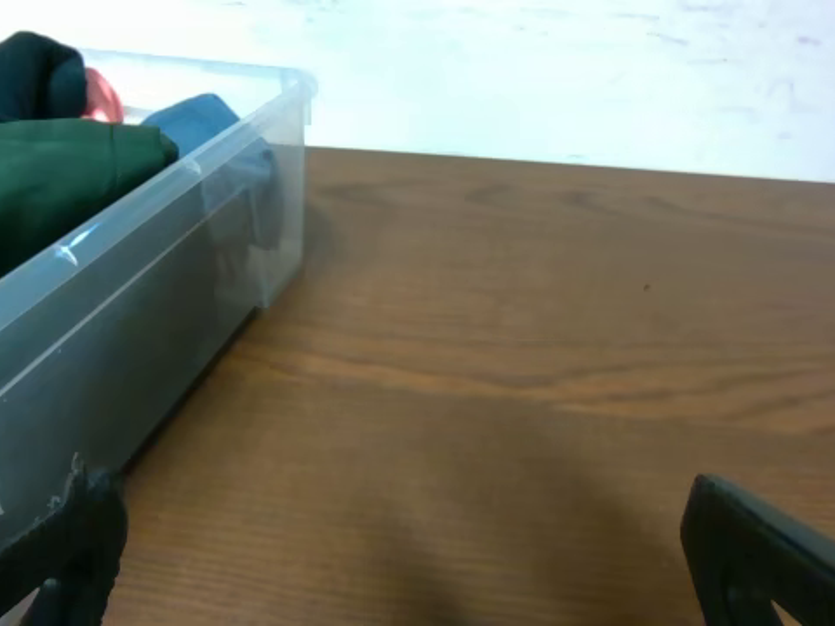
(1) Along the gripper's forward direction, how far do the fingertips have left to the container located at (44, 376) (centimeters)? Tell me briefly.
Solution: 10.7 centimeters forward.
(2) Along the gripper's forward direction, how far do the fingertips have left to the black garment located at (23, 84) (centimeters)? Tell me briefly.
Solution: 28.6 centimeters forward.
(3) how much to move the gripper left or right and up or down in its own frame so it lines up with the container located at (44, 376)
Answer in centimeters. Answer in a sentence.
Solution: To line the gripper up with the container located at (44, 376) in its own frame, it should move 13.4 centimeters to the left and 3.8 centimeters down.
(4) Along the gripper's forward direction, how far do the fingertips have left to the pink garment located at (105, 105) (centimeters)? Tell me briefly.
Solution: 33.0 centimeters forward.
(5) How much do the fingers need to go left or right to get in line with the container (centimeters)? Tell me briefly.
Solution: 13.4 centimeters to the left, roughly.
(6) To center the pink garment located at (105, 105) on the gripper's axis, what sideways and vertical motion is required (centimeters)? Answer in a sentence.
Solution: It's 20.5 centimeters to the left and 4.0 centimeters up in the gripper's frame.
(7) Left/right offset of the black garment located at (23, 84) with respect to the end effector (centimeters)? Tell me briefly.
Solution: From here, 22.9 centimeters to the left.
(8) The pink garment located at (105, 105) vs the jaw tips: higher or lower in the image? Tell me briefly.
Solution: In the image, the pink garment located at (105, 105) appears higher than the jaw tips.
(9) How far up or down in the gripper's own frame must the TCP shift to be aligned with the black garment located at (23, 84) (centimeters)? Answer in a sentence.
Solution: Move 5.6 centimeters up.
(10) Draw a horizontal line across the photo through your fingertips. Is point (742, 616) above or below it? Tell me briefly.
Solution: Point (742, 616) appears below the fingertips in the photo.
